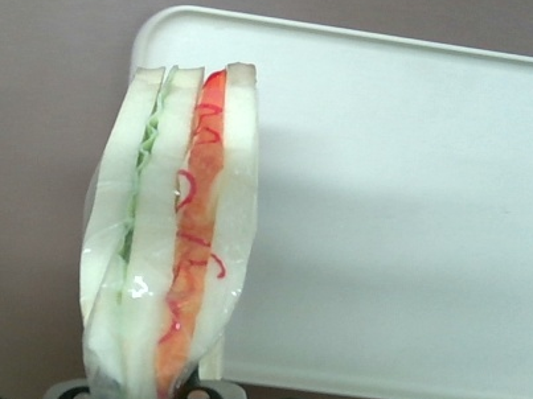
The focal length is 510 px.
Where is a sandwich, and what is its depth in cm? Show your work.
Location: (171, 253)
Endpoints: (82, 245), (244, 279)
Size in pixels = √((244 − 82)² + (279 − 245)²) = 166 px
True size ≈ 4.6 cm
Depth = focal length × true size / size in pixels = 510 × 4.6 / 166 = 14.1 cm
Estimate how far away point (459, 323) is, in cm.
38.9
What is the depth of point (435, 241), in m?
0.38
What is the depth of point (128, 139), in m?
0.17
